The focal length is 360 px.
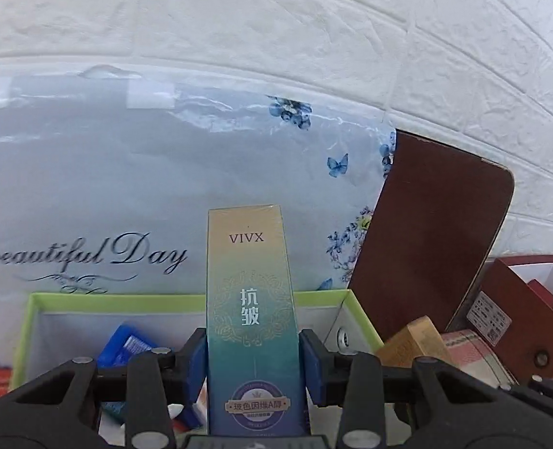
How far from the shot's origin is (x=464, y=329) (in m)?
0.47

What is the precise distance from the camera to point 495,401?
2.53 inches

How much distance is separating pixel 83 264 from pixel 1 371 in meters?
0.16

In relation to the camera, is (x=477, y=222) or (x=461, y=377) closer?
(x=461, y=377)

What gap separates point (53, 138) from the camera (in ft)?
0.60

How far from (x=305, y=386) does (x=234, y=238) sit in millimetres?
73

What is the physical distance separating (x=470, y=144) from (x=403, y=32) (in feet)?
0.48

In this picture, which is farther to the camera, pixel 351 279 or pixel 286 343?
pixel 351 279

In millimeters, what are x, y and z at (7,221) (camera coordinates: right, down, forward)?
(-182, -5, 194)

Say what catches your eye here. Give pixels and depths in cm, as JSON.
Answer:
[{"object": "lime-green storage box", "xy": [182, 301], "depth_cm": 27.2}, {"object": "VIVX carton", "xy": [252, 323], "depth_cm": 13.3}]

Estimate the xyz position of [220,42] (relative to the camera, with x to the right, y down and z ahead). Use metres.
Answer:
(-0.035, -0.122, 0.214)

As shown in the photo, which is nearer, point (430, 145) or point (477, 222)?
point (430, 145)

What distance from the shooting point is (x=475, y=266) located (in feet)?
1.31

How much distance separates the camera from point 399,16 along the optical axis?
0.789 ft

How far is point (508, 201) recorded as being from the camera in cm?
36.7

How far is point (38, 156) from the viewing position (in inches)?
7.30

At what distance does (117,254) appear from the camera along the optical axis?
0.24 meters

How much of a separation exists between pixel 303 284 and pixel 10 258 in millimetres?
241
